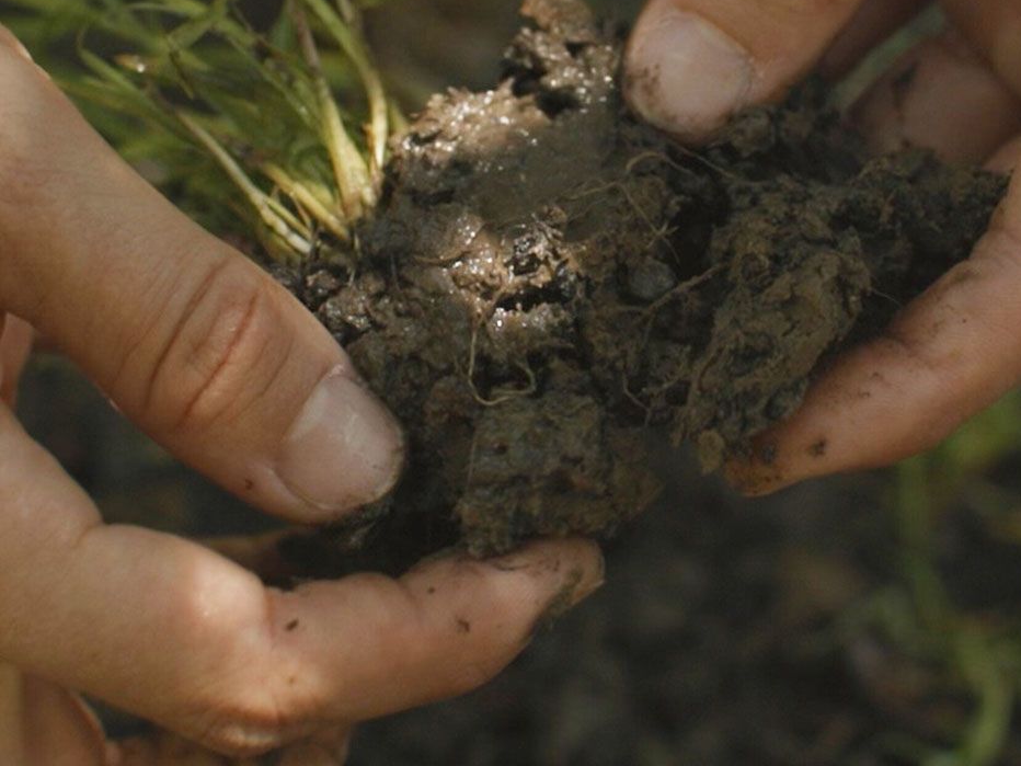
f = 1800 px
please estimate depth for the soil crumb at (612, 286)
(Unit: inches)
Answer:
It's about 8.1 inches away.
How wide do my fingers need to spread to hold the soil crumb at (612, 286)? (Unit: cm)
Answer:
About 5.7 centimeters across.
